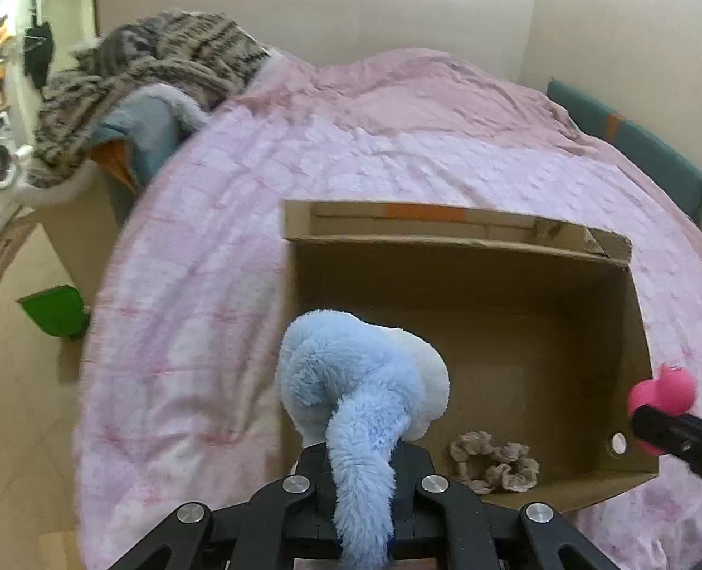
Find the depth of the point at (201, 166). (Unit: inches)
The depth is 18 in.
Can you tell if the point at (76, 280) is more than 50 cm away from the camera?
Yes
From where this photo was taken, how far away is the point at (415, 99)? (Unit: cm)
Close to 110 cm.
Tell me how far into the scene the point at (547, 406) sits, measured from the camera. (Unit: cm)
Maybe 27 cm.
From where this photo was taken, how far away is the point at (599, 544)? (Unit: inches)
Approximately 7 in.
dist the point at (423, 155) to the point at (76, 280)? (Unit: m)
Close to 0.96 m.
